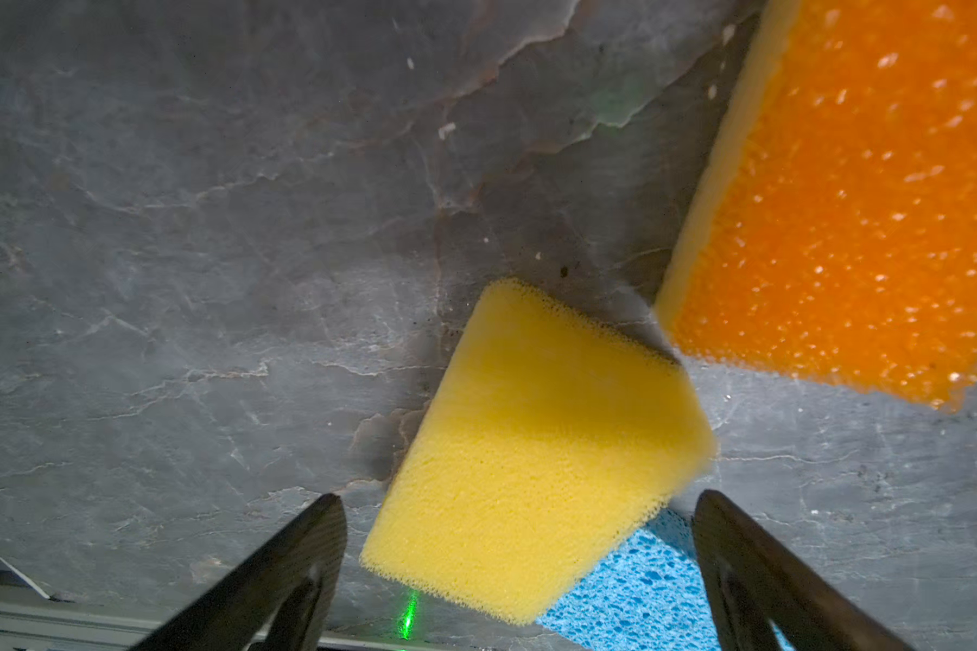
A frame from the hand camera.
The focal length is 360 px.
(1) Reading the picture downward from its upper edge, which comes last, the thick yellow sponge at (562, 437) or the light blue sponge at (638, 604)?
Solution: the light blue sponge
(2) Which way in the image should the light blue sponge at (638, 604) be dragged so it ends up nearer the orange sponge at (855, 267), right or left?
Solution: right
(3) If the orange sponge at (855, 267) were knocked directly away from the light blue sponge at (638, 604), would it slide toward the right or left edge of the picture?
Solution: right
(4) Would it be incorrect to say the thick yellow sponge at (562, 437) sits farther from the lens than the light blue sponge at (638, 604)?
Solution: yes
(5) If the true camera distance of the thick yellow sponge at (562, 437) were mistakenly recorded as the distance of the light blue sponge at (638, 604), would the recorded value for the light blue sponge at (638, 604) be too low or too high?
Solution: too low
